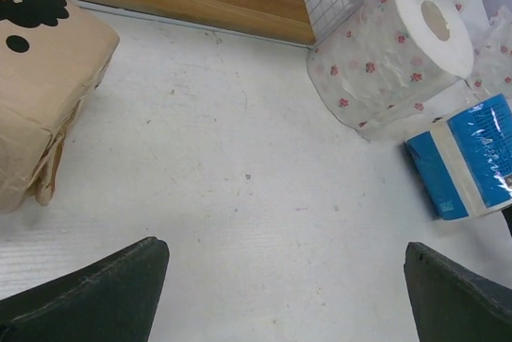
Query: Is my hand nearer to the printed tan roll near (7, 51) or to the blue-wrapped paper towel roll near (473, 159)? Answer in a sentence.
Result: Of the printed tan roll near (7, 51) and the blue-wrapped paper towel roll near (473, 159), the one with less distance to the fingertips is the printed tan roll.
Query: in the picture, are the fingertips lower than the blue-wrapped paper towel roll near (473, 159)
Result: Yes.
